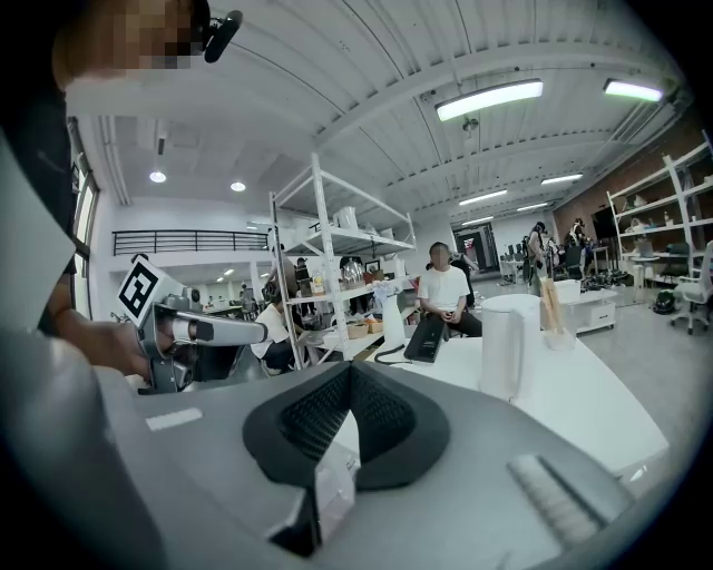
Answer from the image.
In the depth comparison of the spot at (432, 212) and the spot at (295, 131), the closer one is the spot at (295, 131).
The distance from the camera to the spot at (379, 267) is 1.52m.
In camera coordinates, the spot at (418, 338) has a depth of 0.62m.
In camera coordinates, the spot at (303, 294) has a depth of 1.28m.
